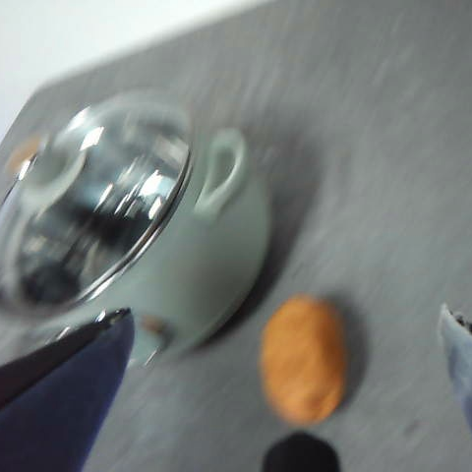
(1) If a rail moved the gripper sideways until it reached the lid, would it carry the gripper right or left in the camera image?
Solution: left
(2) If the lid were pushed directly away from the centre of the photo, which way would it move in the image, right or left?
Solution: left
